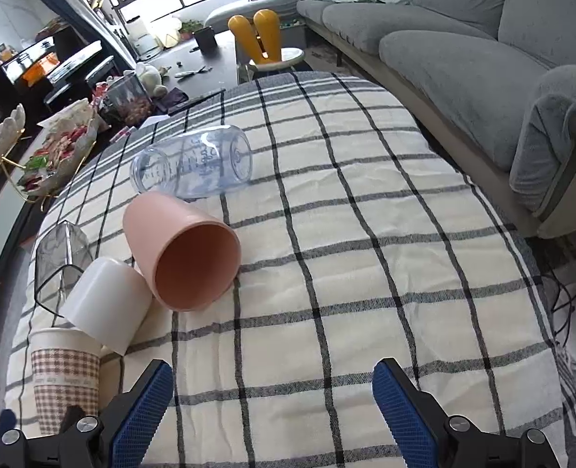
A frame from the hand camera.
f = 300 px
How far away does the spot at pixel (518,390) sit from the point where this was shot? ~13.2 centimeters
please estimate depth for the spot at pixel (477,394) ~14.0 centimeters
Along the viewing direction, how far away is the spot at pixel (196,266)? ~22.8 centimeters
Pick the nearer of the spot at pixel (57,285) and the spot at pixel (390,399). the spot at pixel (390,399)
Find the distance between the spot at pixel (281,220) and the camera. ~25.8 centimeters
